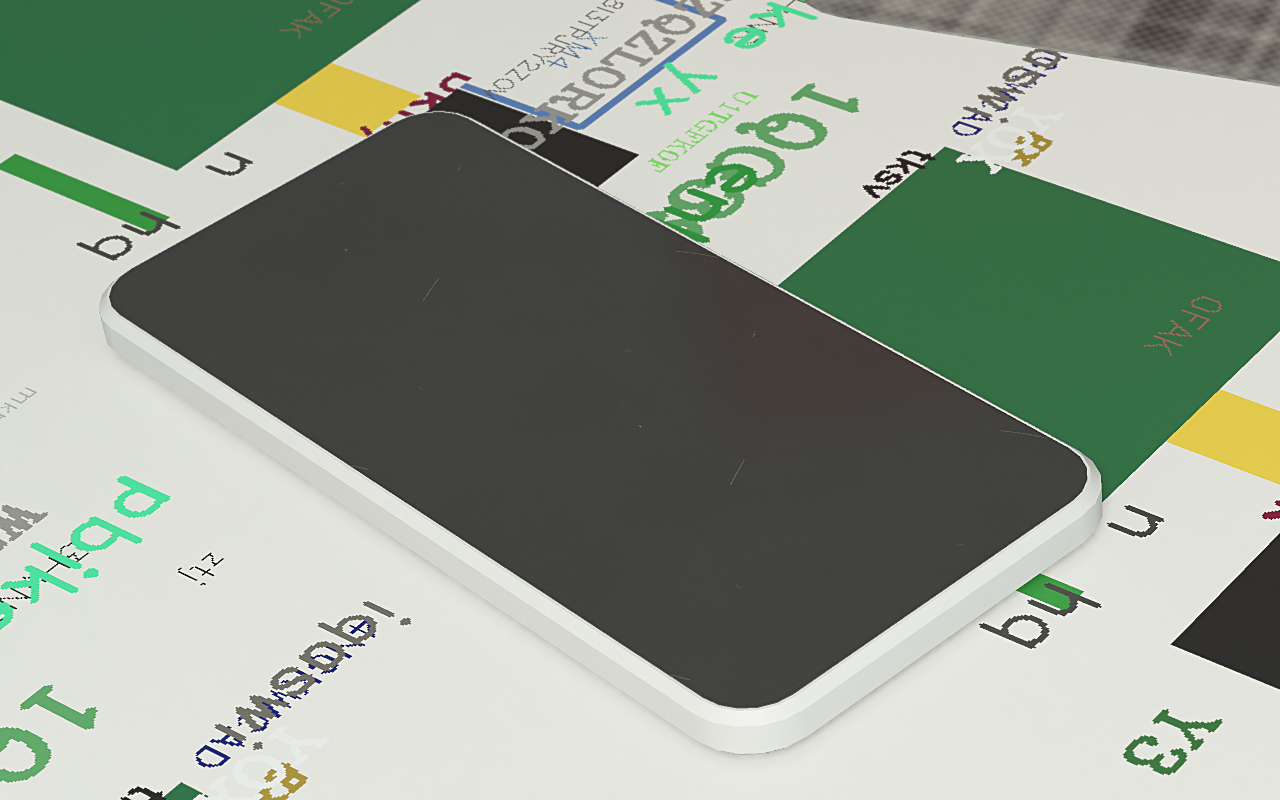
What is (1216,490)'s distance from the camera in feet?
1.874

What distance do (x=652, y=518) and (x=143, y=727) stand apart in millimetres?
79

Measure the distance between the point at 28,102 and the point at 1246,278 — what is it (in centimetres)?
22.0

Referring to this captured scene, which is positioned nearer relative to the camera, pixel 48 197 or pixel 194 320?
pixel 194 320

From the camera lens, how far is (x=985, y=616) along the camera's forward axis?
1.818 feet

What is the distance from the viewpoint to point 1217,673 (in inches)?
21.24

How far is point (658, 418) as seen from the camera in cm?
58.5

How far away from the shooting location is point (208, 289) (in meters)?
0.624

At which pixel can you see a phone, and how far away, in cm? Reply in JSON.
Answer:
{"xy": [606, 426], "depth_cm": 58.5}

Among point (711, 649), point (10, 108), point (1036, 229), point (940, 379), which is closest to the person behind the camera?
point (711, 649)

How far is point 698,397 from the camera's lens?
588 mm

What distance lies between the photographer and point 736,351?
0.596 meters

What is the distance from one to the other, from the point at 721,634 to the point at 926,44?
0.546ft

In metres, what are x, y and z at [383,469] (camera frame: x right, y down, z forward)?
(-0.038, 0.010, 0.582)

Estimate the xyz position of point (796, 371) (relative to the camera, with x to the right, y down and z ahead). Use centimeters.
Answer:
(2.4, -0.4, 59.1)

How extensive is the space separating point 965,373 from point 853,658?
0.251ft

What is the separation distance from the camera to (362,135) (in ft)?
2.201

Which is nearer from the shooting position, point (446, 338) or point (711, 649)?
point (711, 649)
